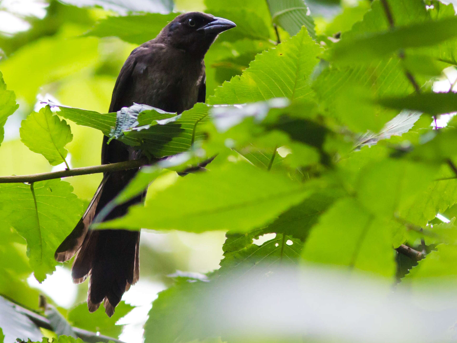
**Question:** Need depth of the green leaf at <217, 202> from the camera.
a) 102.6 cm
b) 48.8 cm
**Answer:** b

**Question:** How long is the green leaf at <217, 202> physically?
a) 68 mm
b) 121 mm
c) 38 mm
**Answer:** b

